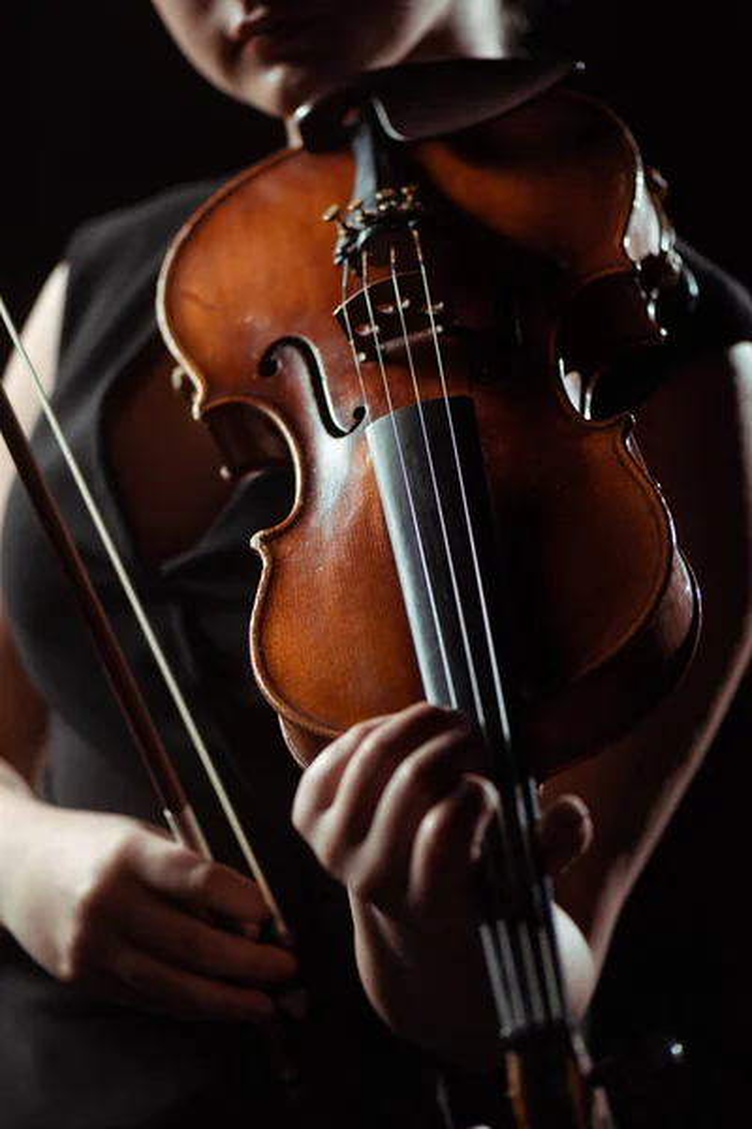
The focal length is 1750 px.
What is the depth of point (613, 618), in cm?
62.2
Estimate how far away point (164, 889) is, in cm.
72.4
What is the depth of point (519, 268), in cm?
78.9
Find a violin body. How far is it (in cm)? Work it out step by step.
Location: (493, 356)
Endpoints: (414, 147), (538, 774)
Size in pixels = √((538 − 414)² + (774 − 147)²) = 639 px
Actual size ≈ 26.9 cm
Distance from the camera = focal length × actual size / size in pixels = 1750 × 26.9 / 639 = 73.7 cm
